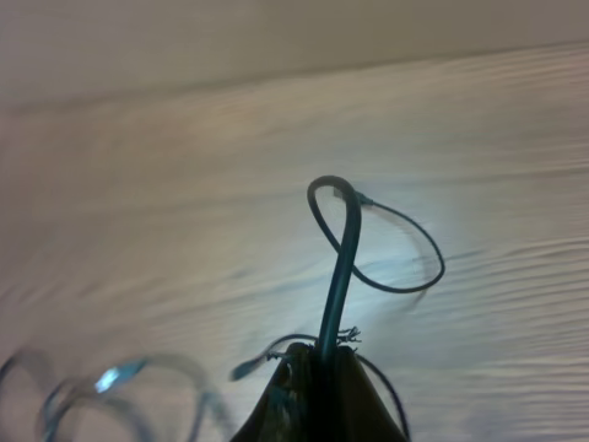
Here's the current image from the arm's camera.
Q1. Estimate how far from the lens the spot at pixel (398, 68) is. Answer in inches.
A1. Depth: 19.8 in.

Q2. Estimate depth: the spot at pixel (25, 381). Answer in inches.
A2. The depth is 19.0 in.

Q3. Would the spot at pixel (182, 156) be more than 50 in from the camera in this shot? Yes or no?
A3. no

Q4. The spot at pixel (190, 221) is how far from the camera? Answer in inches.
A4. About 19.6 in from the camera.

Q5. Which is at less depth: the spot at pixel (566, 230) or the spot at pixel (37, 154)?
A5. The spot at pixel (566, 230), I think.

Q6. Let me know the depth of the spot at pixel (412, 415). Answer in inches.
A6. Maybe 15.7 in.

